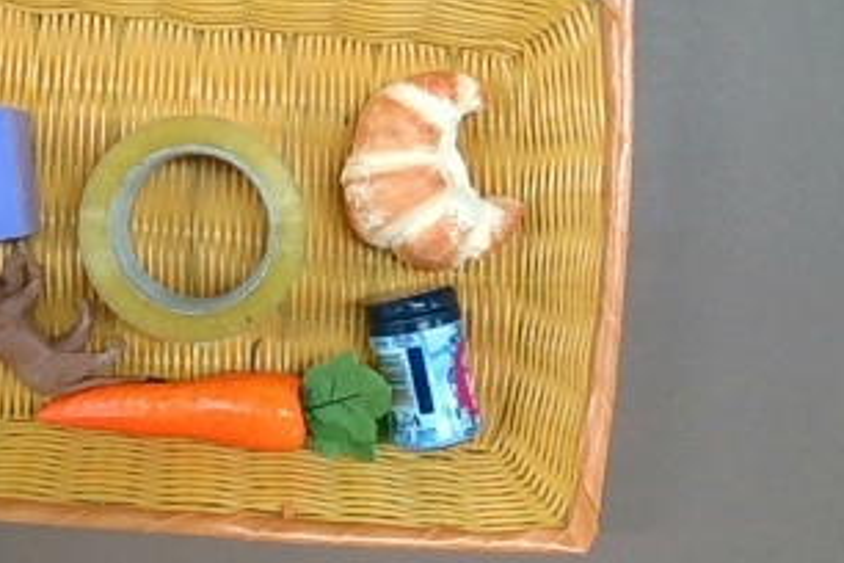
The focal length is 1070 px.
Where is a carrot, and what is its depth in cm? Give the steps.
Pixel: (246, 409)
Edge pixels: (39, 412), (302, 412)
Size in pixels = 302 - 39 = 263 px
Real size ~ 13.5 cm
Depth = focal length * real size / size in pixels = 1070 * 13.5 / 263 = 54.9 cm
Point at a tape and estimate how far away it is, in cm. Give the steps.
Pixel: (180, 318)
Edge pixels: (81, 229), (304, 229)
Size in pixels = 304 - 81 = 223 px
Real size ~ 10.9 cm
Depth = focal length * real size / size in pixels = 1070 * 10.9 / 223 = 52.3 cm
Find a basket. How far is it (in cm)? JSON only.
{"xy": [100, 28], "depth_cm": 54.8}
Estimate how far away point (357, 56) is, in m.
0.55
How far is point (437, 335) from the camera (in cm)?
52.8
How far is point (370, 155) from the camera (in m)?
0.53
